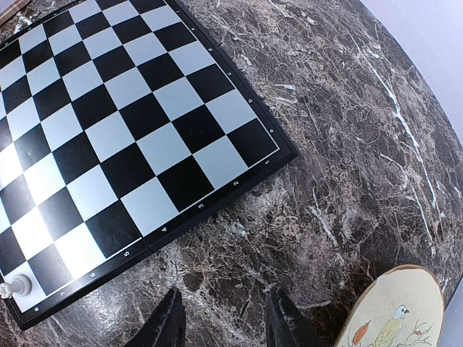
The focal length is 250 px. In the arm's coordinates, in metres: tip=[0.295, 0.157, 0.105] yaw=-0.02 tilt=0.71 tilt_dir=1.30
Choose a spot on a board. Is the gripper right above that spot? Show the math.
Board: pixel (108, 123)
Going straight down, the gripper lands at: (200, 268)
Gap right in the image: about -0.077 m
Gap up in the image: about 0.109 m
Image right, in the arm's axes = (cos(yaw), sin(yaw)) = (cos(-0.02), sin(-0.02)) = (1.000, -0.020)
Image up, in the arm's axes = (-sin(yaw), cos(yaw)) = (0.020, 1.000)
Move = gap right * image right + gap up * image up = -0.077 * (1.000, -0.020) + 0.109 * (0.020, 1.000) = (-0.075, 0.111) m
Goal = tip + move = (0.295, 0.157) + (-0.075, 0.111) = (0.220, 0.268) m
Distance to move = sqrt((-0.075)^2 + 0.111^2) = 0.134 m
Lined up (within 0.02 m)? 0.134 >= 0.02, so no
